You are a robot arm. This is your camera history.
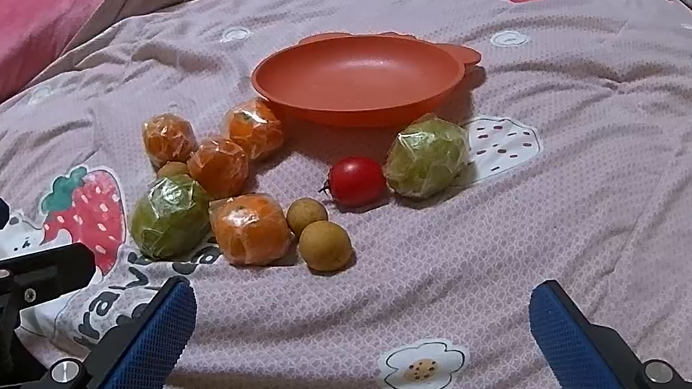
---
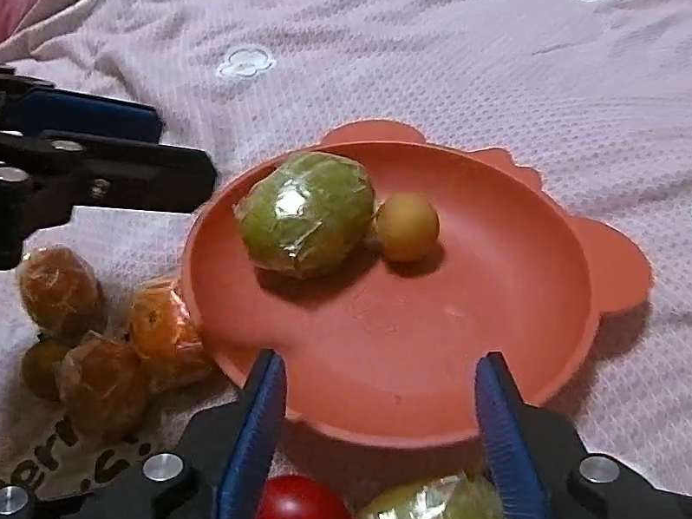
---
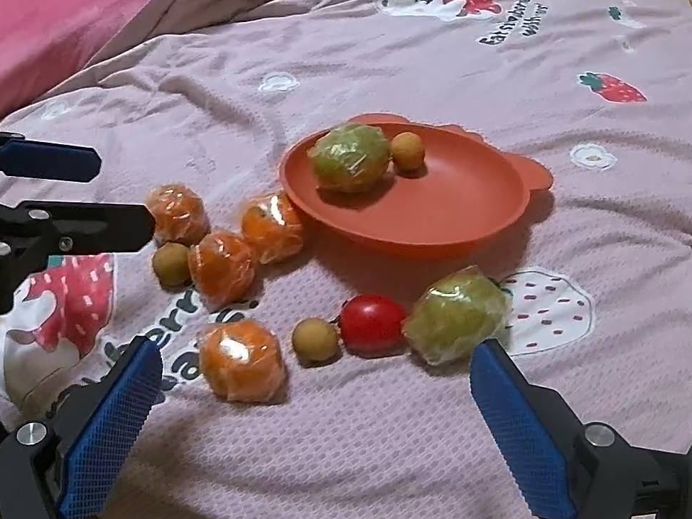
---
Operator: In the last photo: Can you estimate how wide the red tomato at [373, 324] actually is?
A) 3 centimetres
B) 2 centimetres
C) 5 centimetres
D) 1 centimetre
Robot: A) 3 centimetres
